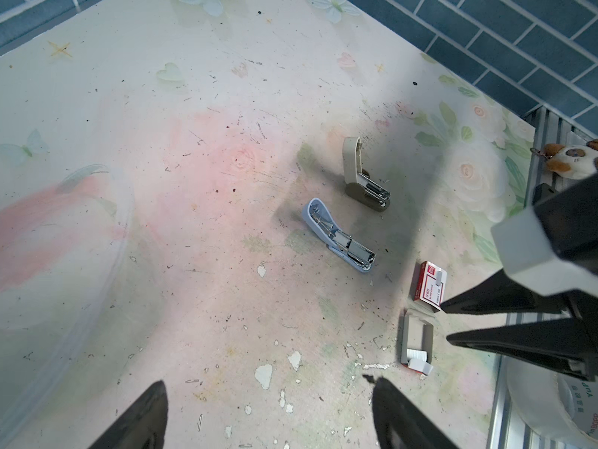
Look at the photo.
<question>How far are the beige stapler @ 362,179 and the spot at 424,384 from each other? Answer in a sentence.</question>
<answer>Going straight from the beige stapler @ 362,179 to the spot at 424,384 covers 23.7 centimeters.</answer>
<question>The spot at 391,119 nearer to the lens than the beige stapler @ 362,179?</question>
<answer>No</answer>
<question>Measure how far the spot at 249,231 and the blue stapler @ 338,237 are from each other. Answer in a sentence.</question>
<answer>As the crow flies, the spot at 249,231 to the blue stapler @ 338,237 is 10.7 centimeters.</answer>
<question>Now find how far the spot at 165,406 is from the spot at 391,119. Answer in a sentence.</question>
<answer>Between the spot at 391,119 and the spot at 165,406, the distance is 47.0 centimeters.</answer>
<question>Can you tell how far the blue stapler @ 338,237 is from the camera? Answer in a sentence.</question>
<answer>The photo places the blue stapler @ 338,237 at a depth of 31.1 centimeters.</answer>
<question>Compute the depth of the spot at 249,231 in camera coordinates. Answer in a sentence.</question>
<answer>The spot at 249,231 is at a depth of 29.5 centimeters.</answer>
